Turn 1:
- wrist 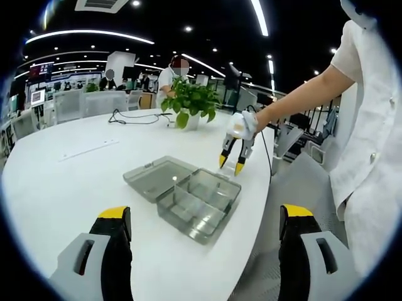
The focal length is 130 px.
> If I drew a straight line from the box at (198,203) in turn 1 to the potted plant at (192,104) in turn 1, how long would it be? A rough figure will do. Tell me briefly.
It comes to 56 centimetres.
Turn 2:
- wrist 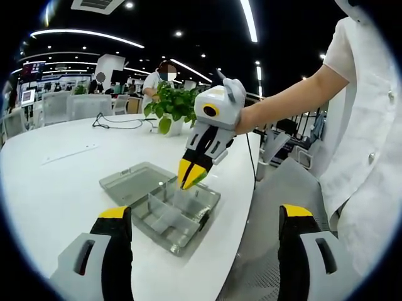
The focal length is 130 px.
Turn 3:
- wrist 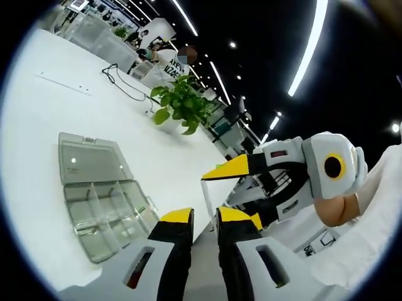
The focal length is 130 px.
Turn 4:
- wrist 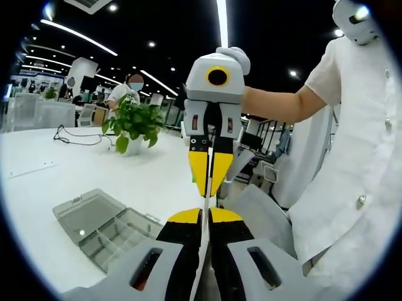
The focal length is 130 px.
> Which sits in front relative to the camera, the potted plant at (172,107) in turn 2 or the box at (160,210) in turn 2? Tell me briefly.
I'd say the box.
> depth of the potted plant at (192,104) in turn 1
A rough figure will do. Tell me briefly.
Depth: 68 centimetres.
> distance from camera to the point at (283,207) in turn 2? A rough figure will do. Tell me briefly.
9 centimetres, roughly.
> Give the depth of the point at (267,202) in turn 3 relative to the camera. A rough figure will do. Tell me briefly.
It's roughly 12 centimetres from the lens.
